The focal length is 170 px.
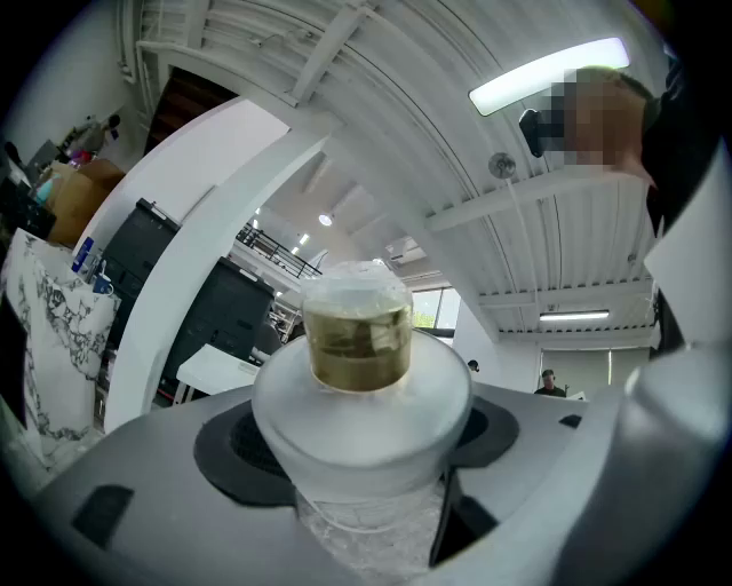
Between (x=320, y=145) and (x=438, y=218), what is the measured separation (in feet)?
4.570

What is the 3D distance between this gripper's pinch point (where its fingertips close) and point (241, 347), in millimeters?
1239

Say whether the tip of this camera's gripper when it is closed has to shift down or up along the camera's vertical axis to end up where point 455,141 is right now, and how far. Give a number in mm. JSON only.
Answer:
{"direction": "up", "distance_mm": 1333}

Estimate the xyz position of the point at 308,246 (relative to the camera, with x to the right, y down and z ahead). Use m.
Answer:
(-2.213, -1.839, 6.508)

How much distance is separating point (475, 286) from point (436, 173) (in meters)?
2.011

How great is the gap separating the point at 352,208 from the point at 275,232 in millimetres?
2994

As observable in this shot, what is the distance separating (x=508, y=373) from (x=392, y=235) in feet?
17.734

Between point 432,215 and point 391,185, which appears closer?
point 391,185

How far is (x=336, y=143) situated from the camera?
1.244 m

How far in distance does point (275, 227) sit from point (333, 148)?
215.40 inches

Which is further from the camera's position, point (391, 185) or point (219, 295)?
point (391, 185)

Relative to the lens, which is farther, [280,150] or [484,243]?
[484,243]

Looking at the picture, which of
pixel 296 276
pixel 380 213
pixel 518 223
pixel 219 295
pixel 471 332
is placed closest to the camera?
pixel 219 295

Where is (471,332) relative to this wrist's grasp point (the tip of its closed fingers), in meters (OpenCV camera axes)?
(2.901, 1.011, 4.097)

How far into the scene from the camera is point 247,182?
78.9 centimetres

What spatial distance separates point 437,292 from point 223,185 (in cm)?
630.2

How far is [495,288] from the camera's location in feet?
8.153

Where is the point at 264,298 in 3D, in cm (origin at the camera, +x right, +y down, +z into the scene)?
(-69.4, 3.4, 110.9)

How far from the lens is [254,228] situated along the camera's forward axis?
5.441 meters

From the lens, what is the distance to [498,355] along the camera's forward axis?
344.6cm

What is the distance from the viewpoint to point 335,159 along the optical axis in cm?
139.6

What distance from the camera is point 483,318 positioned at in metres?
2.985

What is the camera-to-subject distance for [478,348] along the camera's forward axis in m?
3.866

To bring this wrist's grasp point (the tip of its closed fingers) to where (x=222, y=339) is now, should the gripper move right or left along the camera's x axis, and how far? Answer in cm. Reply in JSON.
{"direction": "left", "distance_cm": 90.6}

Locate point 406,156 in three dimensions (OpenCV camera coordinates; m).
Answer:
(0.401, -1.309, 1.375)

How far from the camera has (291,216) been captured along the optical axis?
5607 millimetres

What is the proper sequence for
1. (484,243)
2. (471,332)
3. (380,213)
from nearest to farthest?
(484,243)
(471,332)
(380,213)
